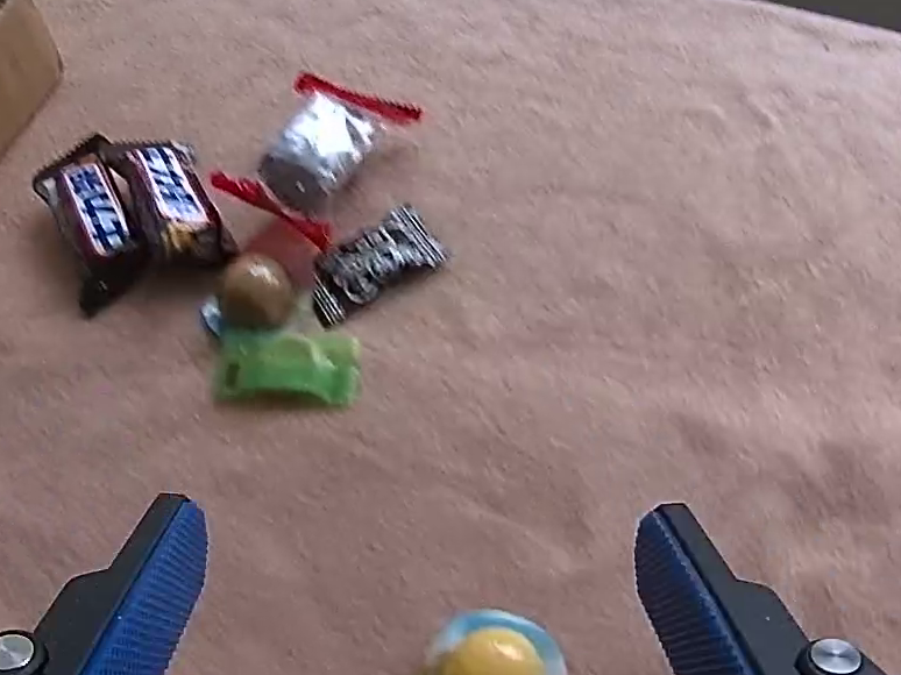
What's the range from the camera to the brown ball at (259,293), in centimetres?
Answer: 23.7
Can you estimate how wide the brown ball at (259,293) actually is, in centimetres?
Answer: 2.6
